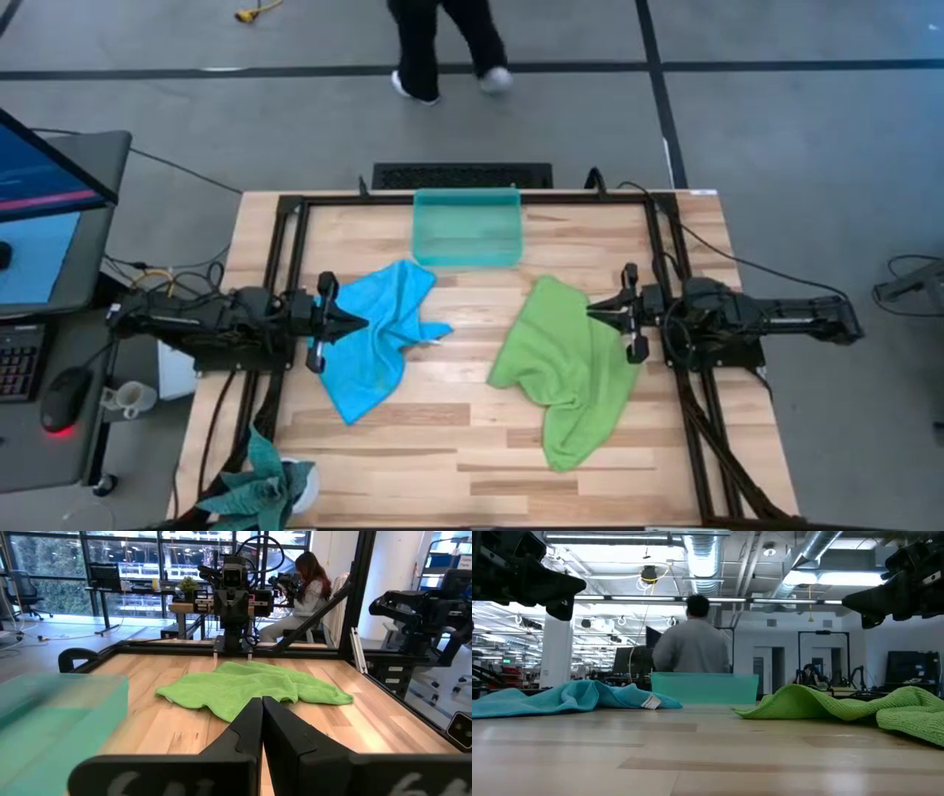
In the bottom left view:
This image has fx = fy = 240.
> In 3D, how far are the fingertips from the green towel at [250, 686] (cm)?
41.7 cm
